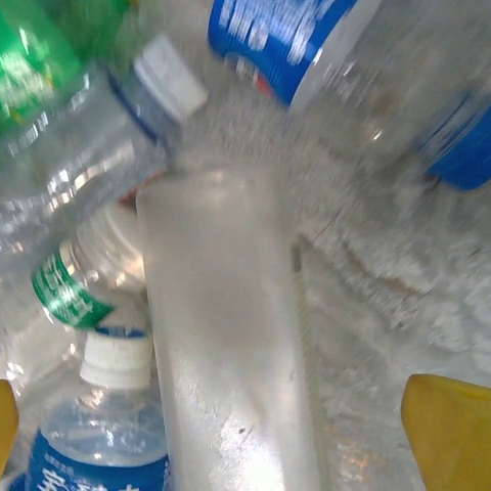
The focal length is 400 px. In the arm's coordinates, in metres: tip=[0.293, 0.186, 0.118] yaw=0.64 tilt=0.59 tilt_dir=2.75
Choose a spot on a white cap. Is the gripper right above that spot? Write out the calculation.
White cap: pixel (162, 71)
Spot straight below the gripper: (279, 332)
Gap right in the image ~ -0.035 m
Gap up in the image ~ 0.110 m
Image right, in the arm's axes = (cos(yaw), sin(yaw)) = (cos(0.64), sin(0.64)) = (0.802, 0.597)
Image up, in the arm's axes = (-sin(yaw), cos(yaw)) = (-0.597, 0.802)
Move = gap right * image right + gap up * image up = -0.035 * (0.802, 0.597) + 0.110 * (-0.597, 0.802) = (-0.094, 0.067) m
New position = tip + move = (0.293, 0.186) + (-0.094, 0.067) = (0.199, 0.253) m
Distance to move = sqrt((-0.094)**2 + 0.067**2) = 0.115 m
Lined up (within 0.02 m)? 0.115 >= 0.02, so no
